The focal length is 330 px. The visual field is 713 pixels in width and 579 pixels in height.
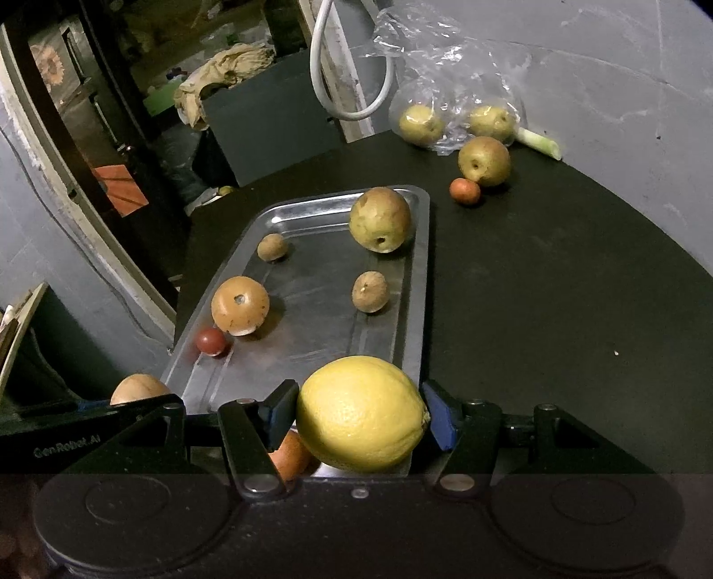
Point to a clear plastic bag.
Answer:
(446,89)

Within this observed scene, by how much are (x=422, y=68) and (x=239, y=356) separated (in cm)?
38.7

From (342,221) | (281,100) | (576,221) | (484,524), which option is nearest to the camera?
(484,524)

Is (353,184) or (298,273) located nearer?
(298,273)

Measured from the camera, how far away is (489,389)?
18.6cm

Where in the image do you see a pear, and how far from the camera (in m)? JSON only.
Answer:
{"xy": [484, 161], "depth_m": 0.281}

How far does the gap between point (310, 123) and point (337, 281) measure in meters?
0.962

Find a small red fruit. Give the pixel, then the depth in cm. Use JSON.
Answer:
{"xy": [465, 190], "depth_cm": 28.8}

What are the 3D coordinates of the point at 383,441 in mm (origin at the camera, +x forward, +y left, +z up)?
(113, -8, -48)

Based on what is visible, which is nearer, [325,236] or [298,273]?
[298,273]

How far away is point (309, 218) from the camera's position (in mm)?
358

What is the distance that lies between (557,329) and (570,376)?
0.119 feet

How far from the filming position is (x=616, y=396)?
154 mm

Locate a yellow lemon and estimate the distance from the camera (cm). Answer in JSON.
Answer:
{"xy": [361, 412], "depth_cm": 11.4}

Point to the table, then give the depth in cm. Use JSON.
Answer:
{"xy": [557, 290], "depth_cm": 21.6}

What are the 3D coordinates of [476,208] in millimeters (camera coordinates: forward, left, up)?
(300, -111, 95)

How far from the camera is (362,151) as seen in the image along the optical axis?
45.2cm

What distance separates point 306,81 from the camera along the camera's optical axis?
0.912 m

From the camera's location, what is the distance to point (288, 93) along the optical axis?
0.918 m

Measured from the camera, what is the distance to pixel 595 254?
0.226 m

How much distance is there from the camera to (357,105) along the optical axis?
2.218ft

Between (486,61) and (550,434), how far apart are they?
428mm

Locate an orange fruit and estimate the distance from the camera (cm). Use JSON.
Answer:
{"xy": [290, 454], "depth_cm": 16.7}
